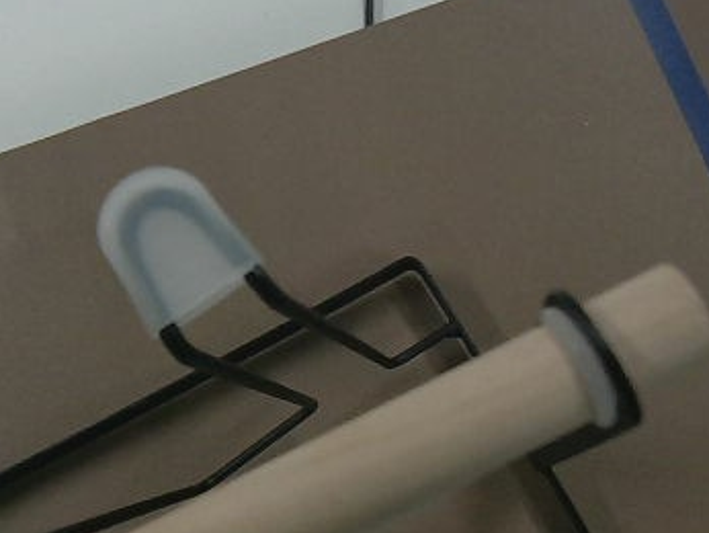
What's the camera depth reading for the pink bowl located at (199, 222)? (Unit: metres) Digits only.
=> Not in this picture
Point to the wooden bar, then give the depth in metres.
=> (316, 490), 0.120 m
